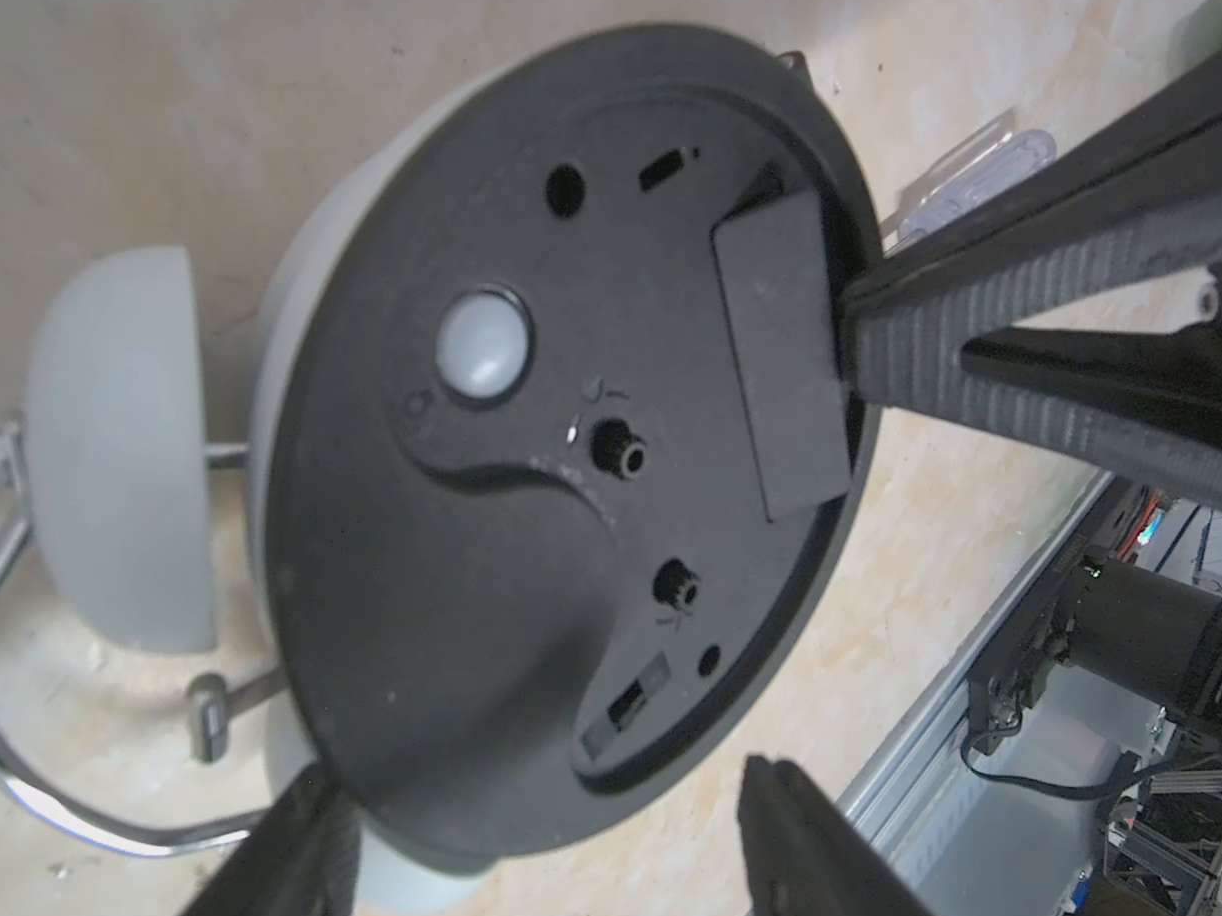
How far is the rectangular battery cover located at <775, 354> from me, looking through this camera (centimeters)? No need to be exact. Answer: Close to 10 cm.
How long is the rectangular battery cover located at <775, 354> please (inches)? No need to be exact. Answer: Maybe 2 in.
